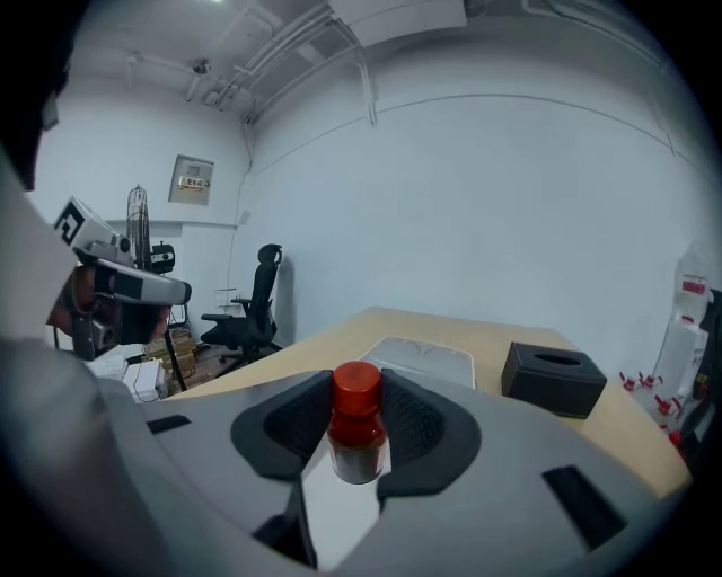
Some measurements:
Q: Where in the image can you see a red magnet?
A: I don't see any red magnet in this image.
Q: The spot at (271, 203) — depth, in cm? Roughly is fine. Answer in a sentence.
A: From where the picture was taken, the spot at (271, 203) is about 154 centimeters away.
Q: How far do you reckon the red cap near (357, 388) is from the spot at (474, 186), in cm? Roughly is fine. Answer in a sentence.
A: Taking depth into account, the red cap near (357, 388) and the spot at (474, 186) are 104 centimeters apart.
